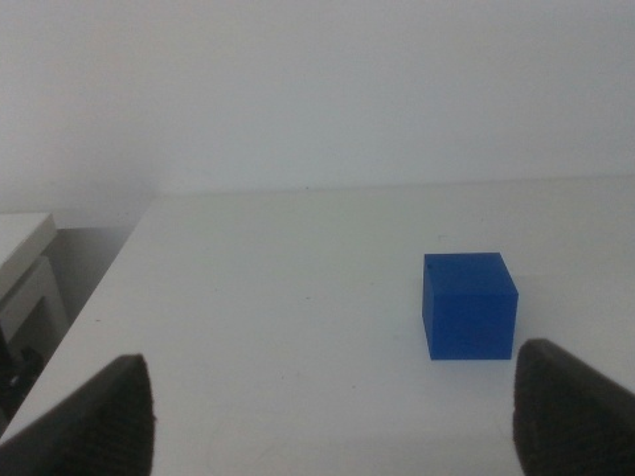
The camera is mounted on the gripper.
How far does the blue cube sit to either side of the jaws?
8.8 cm right, approximately.
Tell me the along-axis distance from the gripper's tips to the blue cube.
Close to 22.6 cm.
